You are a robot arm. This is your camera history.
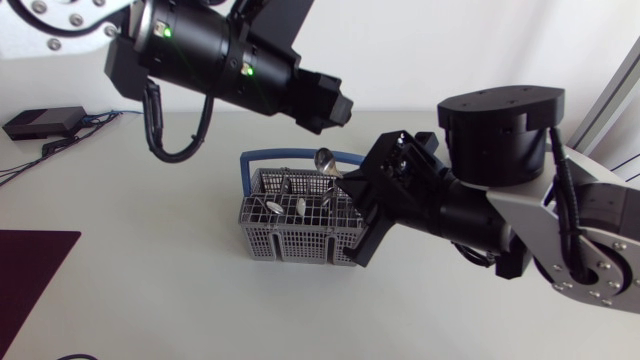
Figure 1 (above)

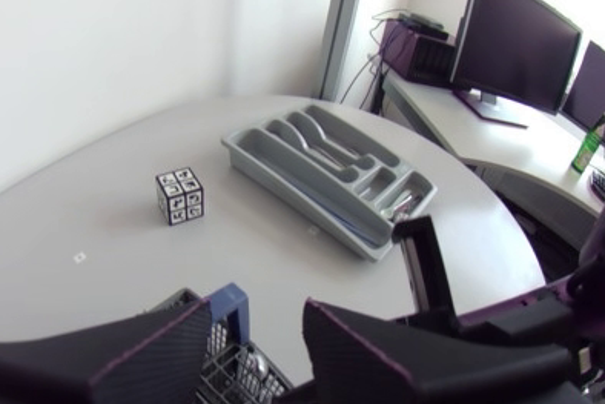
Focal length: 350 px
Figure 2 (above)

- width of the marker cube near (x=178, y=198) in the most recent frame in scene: 0.072 meters.
